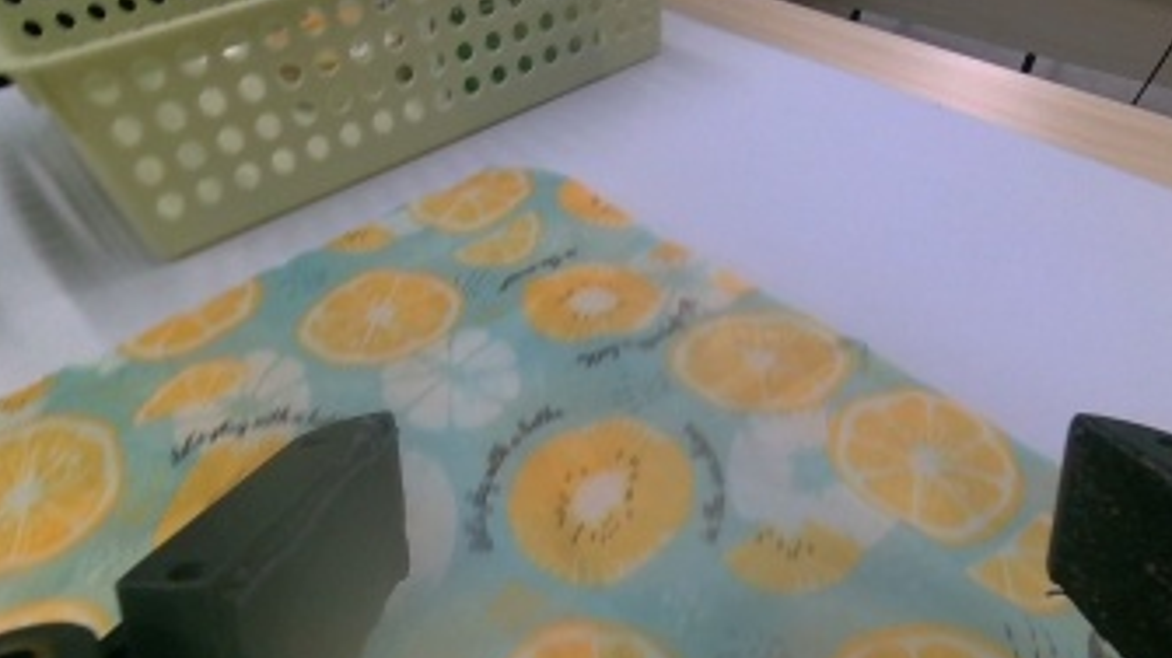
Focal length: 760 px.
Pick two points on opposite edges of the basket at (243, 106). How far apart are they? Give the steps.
Actual span ≈ 26.2 cm
Opposite edges: (70, 137), (652, 55)
Span in pixels = sqrt((652 - 70)^2 + (137 - 55)^2) = 588 px
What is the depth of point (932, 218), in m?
0.287
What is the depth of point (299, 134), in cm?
30.1
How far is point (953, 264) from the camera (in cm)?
26.7
